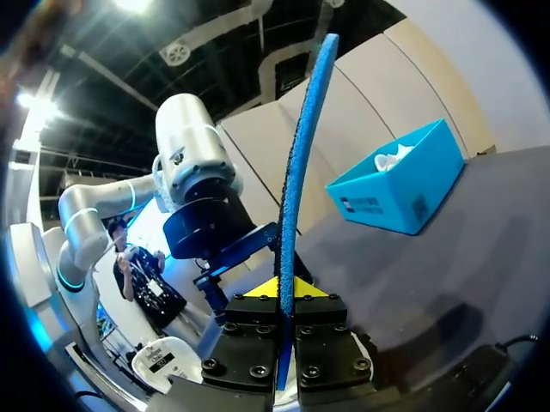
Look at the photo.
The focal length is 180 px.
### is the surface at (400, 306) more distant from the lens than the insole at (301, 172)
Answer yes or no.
Yes.

